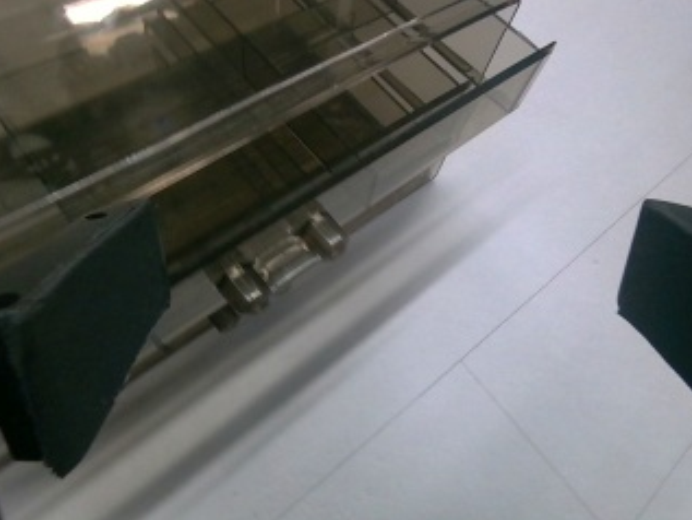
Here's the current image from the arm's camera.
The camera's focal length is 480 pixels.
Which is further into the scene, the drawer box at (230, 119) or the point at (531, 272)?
The point at (531, 272).
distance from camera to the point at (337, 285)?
21.5cm.
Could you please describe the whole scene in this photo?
A smoky, see-through plastic container with a clear knobbed handle sits on a pale surface marked with thin lines. Dark gripper fingers reach in from the left and right edges. Soft shadows fall across the surface beside the container.
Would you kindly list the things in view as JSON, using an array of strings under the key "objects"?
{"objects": ["smoky transparent plastic container", "clear knobbed handle", "dark gripper fingers", "pale surface with thin lines"]}
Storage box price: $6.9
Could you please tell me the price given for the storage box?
The storage box's price is given as $6.9.
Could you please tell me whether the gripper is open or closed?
The gripper is open.
